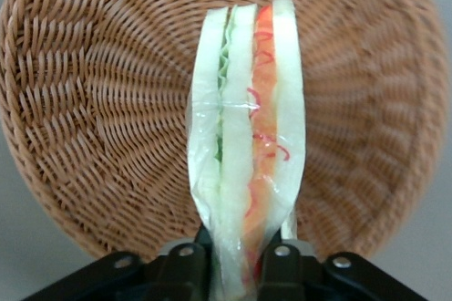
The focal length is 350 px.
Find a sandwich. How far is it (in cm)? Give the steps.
Position in the image: (247, 160)
Edge pixels: (188, 160), (304, 160)
Size in pixels = 304 - 188 = 116 px
Physical size ≈ 4.6 cm
Depth = focal length * physical size / size in pixels = 350 * 4.6 / 116 = 13.9 cm
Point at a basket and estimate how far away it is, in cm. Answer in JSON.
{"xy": [87, 68], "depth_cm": 27.0}
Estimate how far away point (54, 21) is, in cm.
23.8
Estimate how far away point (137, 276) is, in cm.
10.8
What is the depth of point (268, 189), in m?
0.13
